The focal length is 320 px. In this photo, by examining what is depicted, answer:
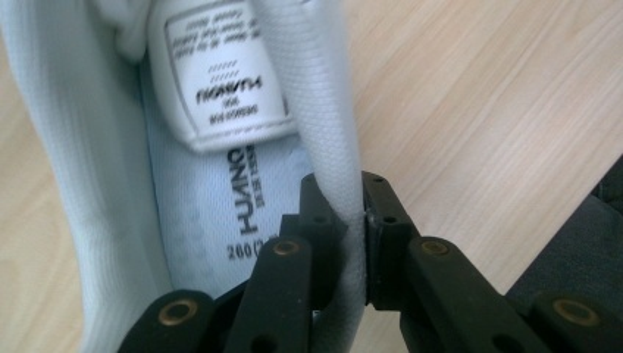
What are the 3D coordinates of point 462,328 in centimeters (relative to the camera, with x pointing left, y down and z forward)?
(-2.3, 2.4, 4.9)

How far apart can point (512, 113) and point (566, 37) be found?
54 millimetres

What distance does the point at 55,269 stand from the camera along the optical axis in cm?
19.3

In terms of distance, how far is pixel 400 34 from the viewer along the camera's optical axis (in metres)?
0.185

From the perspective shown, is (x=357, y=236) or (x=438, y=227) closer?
(x=357, y=236)

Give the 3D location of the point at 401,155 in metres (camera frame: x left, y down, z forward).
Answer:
(-0.054, -0.013, 0.190)

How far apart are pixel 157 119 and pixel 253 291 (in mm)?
119

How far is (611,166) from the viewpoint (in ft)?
0.634

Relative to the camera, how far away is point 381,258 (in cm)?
7.8

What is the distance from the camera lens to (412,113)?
188mm

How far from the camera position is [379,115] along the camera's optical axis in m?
0.188

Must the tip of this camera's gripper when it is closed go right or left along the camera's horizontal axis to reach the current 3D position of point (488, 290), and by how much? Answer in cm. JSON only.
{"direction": "right", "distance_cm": 2.2}

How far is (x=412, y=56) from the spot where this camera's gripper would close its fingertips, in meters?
0.117

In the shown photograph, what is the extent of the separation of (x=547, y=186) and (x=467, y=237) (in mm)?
57

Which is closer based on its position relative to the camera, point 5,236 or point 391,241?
point 391,241

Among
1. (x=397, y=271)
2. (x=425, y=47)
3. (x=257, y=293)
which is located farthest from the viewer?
(x=425, y=47)

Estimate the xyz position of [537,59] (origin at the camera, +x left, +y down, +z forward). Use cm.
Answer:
(-13.3, -6.9, 18.7)

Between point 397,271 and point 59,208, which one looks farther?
point 59,208

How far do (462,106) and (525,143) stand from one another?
45mm

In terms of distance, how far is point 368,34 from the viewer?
0.605ft

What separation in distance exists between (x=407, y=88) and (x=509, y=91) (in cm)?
6.1

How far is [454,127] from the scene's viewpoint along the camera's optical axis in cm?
18.9

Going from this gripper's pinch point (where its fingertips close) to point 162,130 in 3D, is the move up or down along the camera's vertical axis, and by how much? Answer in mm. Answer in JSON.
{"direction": "up", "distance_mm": 29}

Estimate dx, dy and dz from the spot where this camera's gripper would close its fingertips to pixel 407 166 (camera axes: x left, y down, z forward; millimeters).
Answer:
(-48, -13, 77)

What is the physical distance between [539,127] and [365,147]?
0.348 ft

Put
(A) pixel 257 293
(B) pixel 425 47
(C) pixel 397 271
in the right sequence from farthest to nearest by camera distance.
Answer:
(B) pixel 425 47, (C) pixel 397 271, (A) pixel 257 293

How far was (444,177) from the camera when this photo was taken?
0.627ft
